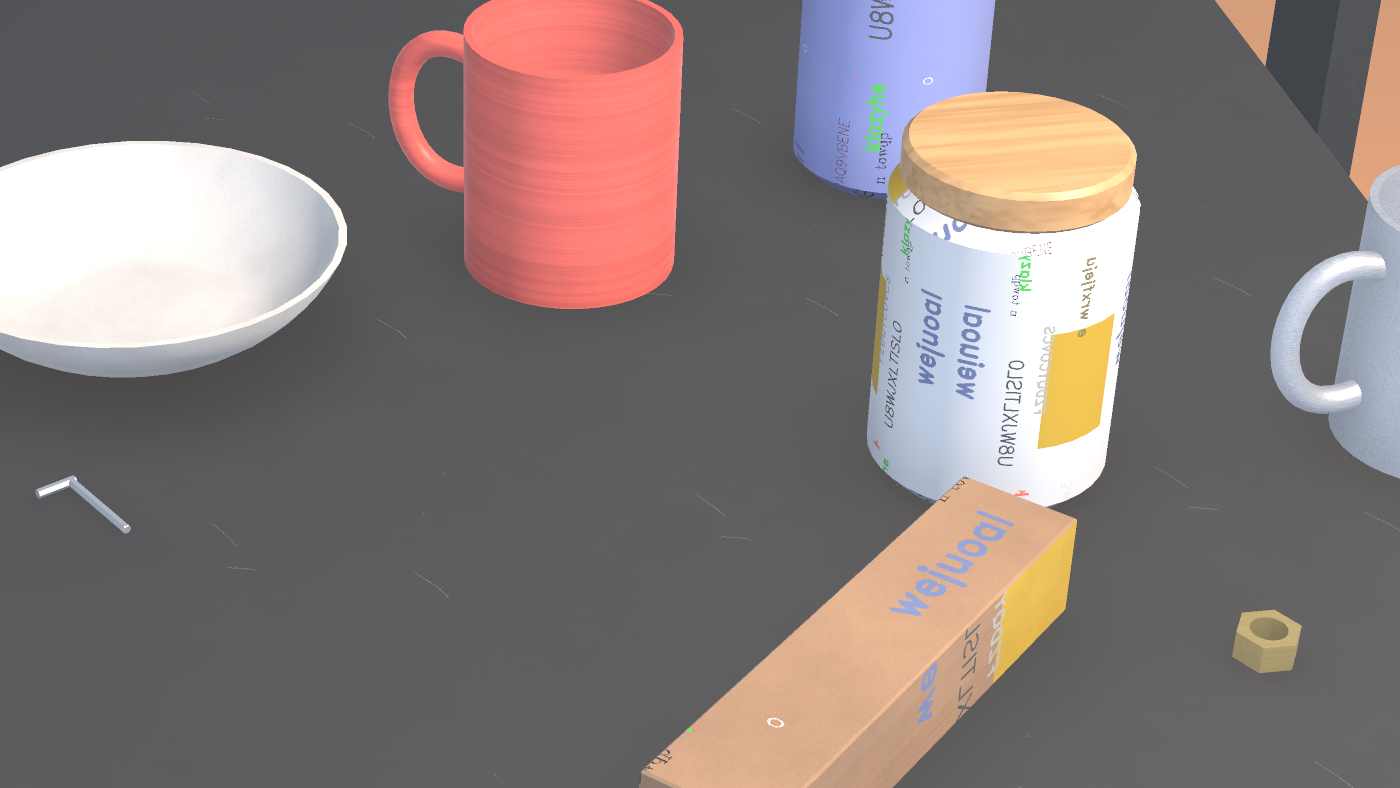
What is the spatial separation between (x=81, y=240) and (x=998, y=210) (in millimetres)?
379

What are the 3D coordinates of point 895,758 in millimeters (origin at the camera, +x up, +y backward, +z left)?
(-108, -860, -58)

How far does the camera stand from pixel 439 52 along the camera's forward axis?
110.7 cm

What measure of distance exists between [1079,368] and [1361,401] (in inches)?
4.89

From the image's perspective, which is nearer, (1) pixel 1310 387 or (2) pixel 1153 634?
(2) pixel 1153 634

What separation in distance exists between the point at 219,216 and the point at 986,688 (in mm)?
382

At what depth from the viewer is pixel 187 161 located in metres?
1.124

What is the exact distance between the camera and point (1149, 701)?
0.909m

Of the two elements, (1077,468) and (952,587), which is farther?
(1077,468)

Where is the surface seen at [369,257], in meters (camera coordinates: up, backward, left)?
(0.053, -1.128, 0.129)

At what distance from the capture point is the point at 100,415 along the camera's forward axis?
3.359 feet

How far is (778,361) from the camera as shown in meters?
1.074

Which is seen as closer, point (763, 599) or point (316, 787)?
point (316, 787)

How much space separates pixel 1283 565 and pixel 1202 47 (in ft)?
1.354

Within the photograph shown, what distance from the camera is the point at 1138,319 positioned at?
1112 mm

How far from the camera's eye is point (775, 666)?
85.5 cm

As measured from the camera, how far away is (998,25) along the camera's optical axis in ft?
4.384
